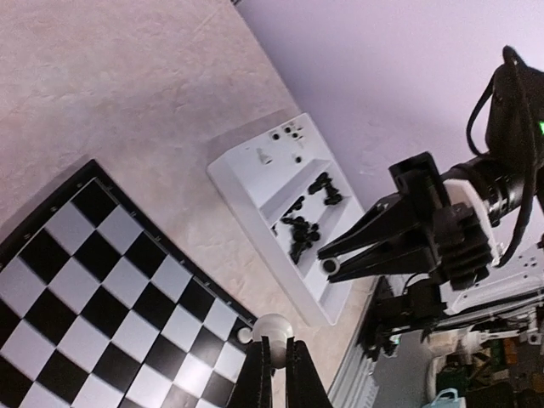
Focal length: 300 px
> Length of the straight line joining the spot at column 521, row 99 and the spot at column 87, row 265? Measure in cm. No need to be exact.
About 32 cm.
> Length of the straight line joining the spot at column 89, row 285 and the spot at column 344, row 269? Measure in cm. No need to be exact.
About 19 cm.
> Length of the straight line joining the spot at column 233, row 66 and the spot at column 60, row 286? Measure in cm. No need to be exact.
About 43 cm.
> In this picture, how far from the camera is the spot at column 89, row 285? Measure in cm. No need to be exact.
The camera is 19 cm from the spot at column 89, row 285.
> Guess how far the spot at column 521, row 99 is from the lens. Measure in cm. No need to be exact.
About 13 cm from the camera.
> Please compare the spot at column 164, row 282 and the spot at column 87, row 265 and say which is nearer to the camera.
Closer: the spot at column 87, row 265
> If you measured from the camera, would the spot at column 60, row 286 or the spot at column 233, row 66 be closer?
It's the spot at column 60, row 286.
